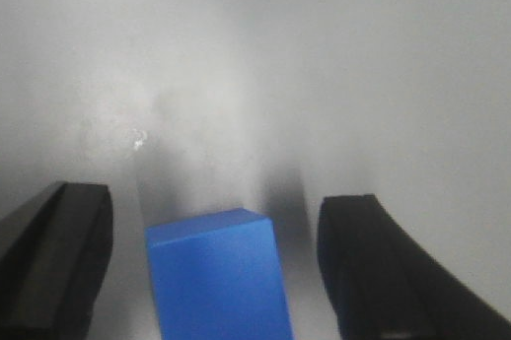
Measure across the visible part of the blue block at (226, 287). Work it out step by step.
Real span ≈ 3.5 cm
Edges: (156, 300), (281, 278)
Span in the image = √((281 − 156)² + (300 − 278)²) = 127 px
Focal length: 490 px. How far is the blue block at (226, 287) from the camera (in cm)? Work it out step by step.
Depth = focal length × real span / span in the image = 490 × 3.5 / 127 = 13.5 cm
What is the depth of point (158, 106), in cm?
16.2
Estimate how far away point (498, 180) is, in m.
0.187
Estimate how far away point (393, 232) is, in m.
0.098
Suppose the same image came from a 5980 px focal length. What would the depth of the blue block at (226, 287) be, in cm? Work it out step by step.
Depth = focal length × real span / span in the image = 5980 × 3.5 / 127 = 164.8 cm
